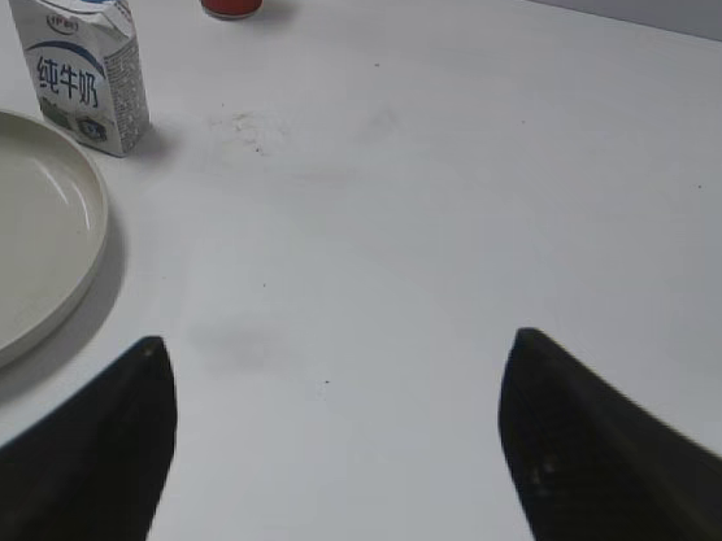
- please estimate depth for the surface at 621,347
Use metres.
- about 0.391 metres
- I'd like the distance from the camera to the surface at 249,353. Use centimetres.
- about 37.6 centimetres
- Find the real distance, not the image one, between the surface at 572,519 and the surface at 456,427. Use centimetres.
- about 26.5 centimetres
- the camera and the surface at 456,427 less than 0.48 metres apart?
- yes
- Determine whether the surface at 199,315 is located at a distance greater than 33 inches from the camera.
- no
